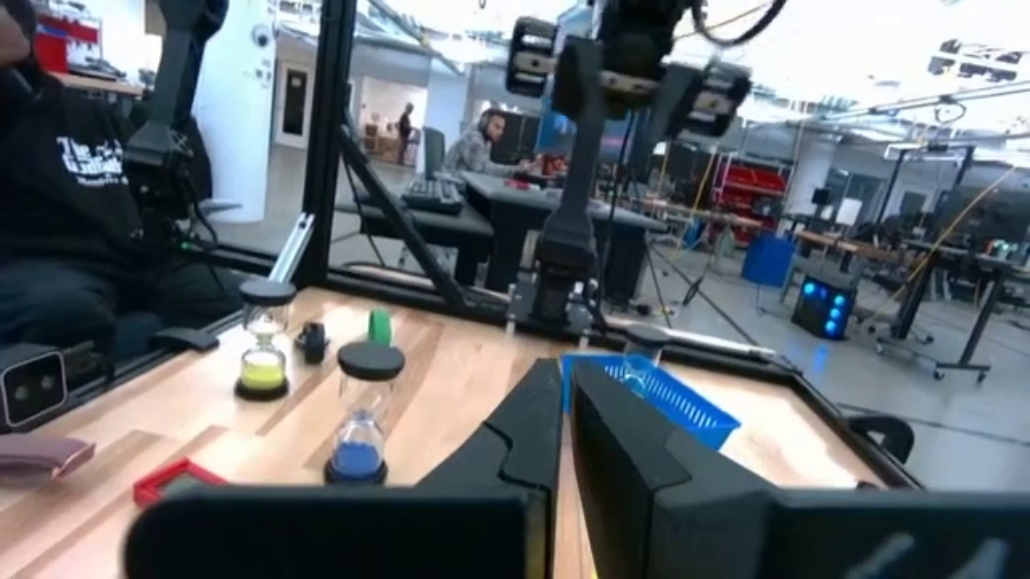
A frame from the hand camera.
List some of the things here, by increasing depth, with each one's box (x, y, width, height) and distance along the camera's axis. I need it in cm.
- mauve pouch: [0, 434, 95, 45], 31.3 cm
- red square frame: [134, 458, 95, 49], 32.2 cm
- hourglass sand timer: [323, 341, 83, 145], 34.6 cm
- small black plastic part: [338, 341, 68, 40], 35.4 cm
- small black plastic part: [240, 280, 56, 27], 43.9 cm
- hourglass sand timer: [235, 280, 61, 120], 46.3 cm
- small black plastic part: [150, 326, 69, 26], 52.3 cm
- hourglass sand timer: [623, 323, 47, 74], 54.3 cm
- small black plastic part: [295, 322, 33, 43], 55.4 cm
- green plastic object: [367, 309, 26, 37], 60.0 cm
- red shelving rack: [713, 153, 74, 93], 426.3 cm
- blue bin: [742, 232, 53, 56], 447.7 cm

